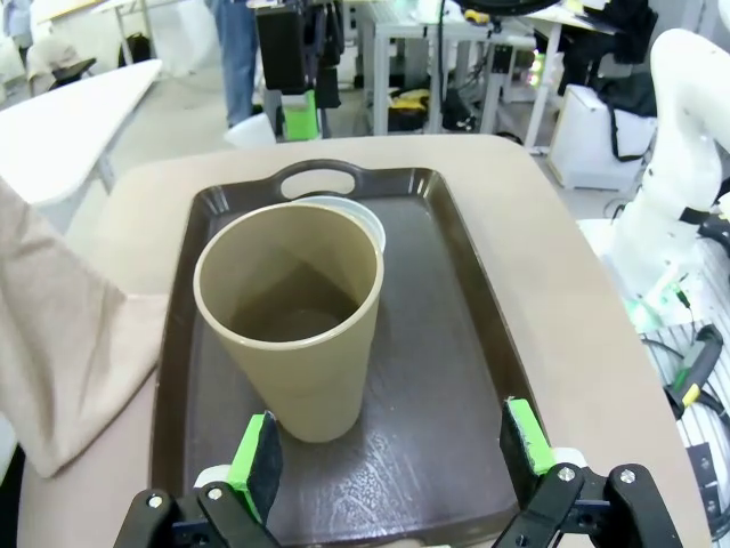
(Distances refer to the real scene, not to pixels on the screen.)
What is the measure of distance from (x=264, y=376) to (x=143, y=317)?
0.796ft

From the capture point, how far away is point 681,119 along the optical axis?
39.4cm

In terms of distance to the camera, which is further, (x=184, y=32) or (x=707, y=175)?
(x=184, y=32)

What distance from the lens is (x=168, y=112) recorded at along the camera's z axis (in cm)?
252.7

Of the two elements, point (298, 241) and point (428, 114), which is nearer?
point (298, 241)

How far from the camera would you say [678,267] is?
0.490 m

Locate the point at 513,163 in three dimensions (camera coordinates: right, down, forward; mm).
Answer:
(206, -161, 535)

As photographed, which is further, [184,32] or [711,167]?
[184,32]

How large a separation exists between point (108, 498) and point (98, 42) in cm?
387.0

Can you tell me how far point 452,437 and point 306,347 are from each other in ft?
0.603

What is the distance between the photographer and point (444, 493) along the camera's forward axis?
263mm

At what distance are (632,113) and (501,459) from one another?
6.766 feet

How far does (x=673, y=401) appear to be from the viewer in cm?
41.0

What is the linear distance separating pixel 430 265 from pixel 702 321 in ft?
1.663

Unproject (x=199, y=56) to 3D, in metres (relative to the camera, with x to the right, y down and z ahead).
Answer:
(-1.375, -1.850, 2.910)

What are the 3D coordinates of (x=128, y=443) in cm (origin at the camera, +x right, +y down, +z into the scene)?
(-19.0, 13.1, 27.8)

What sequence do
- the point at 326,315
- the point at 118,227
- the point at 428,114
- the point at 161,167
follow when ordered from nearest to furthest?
the point at 326,315 < the point at 118,227 < the point at 161,167 < the point at 428,114

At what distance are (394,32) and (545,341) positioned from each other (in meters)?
1.655

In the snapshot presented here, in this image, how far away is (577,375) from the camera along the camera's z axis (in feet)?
1.077

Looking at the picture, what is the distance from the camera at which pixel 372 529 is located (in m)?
0.247

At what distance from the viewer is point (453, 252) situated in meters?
0.409

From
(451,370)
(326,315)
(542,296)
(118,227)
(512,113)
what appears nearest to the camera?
(326,315)

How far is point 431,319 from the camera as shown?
362mm
